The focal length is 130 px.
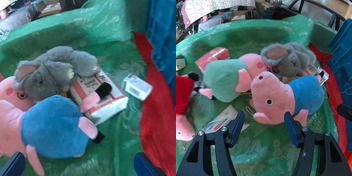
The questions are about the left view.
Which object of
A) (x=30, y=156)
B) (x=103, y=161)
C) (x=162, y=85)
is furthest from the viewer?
(x=162, y=85)

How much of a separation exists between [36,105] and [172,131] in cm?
26.0

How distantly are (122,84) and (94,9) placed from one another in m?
0.273

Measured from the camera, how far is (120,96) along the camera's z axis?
0.230 meters

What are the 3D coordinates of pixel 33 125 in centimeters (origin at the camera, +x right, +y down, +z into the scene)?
(-7.9, 5.1, 17.1)

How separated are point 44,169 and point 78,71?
0.634ft

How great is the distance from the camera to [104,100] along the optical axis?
22.3cm

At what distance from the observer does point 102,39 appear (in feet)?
1.400

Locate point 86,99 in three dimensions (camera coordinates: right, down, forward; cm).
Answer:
(-0.2, 1.9, 22.0)

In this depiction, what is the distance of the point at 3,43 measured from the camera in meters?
0.374

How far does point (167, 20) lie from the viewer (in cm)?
15.7

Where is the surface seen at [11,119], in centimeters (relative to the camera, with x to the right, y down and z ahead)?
(-12.4, 4.7, 18.4)

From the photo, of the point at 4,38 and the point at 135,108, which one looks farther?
the point at 4,38

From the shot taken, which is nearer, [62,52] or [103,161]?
[103,161]

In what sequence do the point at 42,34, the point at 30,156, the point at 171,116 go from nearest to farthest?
the point at 30,156
the point at 171,116
the point at 42,34

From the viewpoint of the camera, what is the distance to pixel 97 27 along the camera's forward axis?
15.50 inches

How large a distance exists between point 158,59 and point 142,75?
0.103m

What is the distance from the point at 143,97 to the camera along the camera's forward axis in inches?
10.45

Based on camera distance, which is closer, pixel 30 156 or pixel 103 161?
pixel 30 156

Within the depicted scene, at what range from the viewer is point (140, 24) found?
389 millimetres

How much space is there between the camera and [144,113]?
251 mm

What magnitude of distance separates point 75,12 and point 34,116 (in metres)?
0.396

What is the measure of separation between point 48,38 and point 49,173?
382 millimetres
